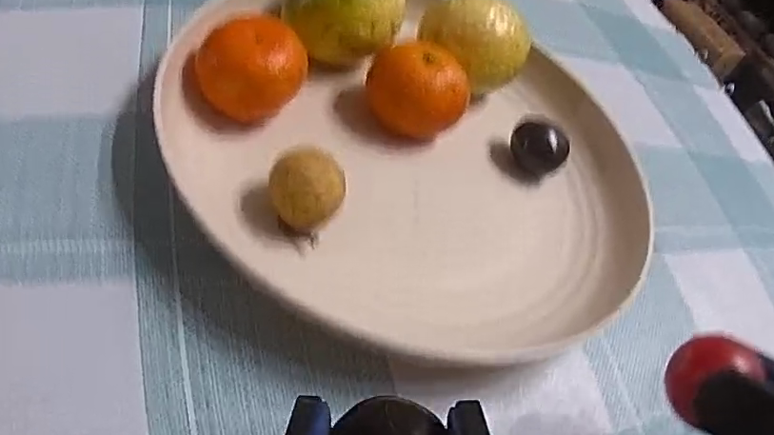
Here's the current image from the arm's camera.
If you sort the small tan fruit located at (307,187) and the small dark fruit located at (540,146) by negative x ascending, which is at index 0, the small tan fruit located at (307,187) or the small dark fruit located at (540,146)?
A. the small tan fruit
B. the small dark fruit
B.
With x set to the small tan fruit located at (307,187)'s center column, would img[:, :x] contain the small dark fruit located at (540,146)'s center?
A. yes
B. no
B.
